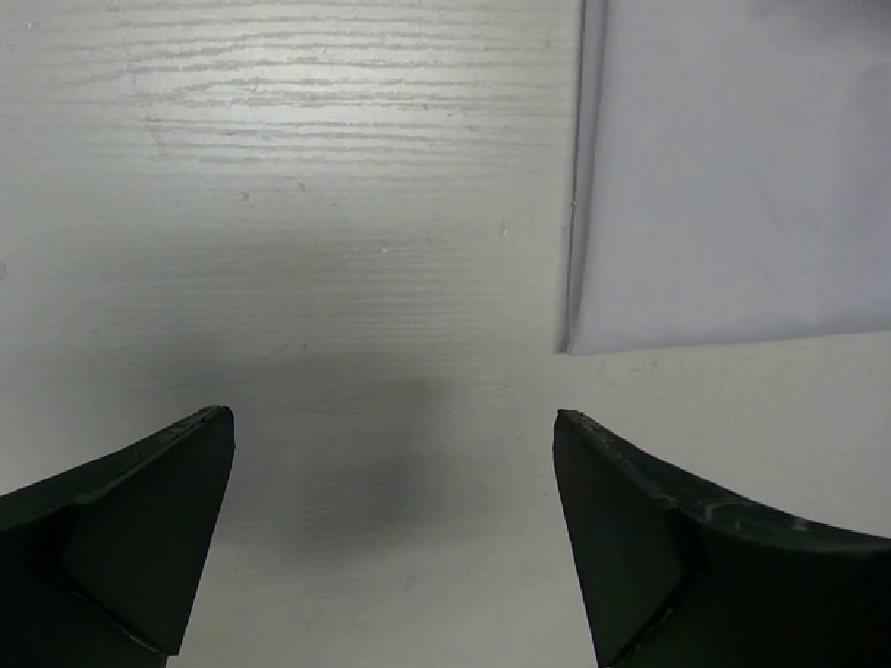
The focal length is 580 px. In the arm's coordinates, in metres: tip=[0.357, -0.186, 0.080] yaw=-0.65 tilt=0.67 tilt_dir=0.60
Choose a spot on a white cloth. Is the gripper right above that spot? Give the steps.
White cloth: pixel (733, 223)
Going straight down, the gripper lands at: (354, 359)
Gap right in the picture ~ 0.152 m
Gap up in the picture ~ 0.048 m
Picture right, in the arm's axes = (cos(yaw), sin(yaw)) = (cos(-0.65), sin(-0.65)) = (0.796, -0.605)
Picture up, in the arm's axes = (-sin(yaw), cos(yaw)) = (0.605, 0.796)
Move = gap right * picture right + gap up * picture up = 0.152 * (0.796, -0.605) + 0.048 * (0.605, 0.796) = (0.150, -0.054) m
Target = tip + move = (0.357, -0.186) + (0.150, -0.054) = (0.507, -0.240) m
Length of the move = sqrt(0.150**2 + (-0.054)**2) = 0.159 m
Lined up (within 0.02 m)? 0.159 >= 0.02, so no
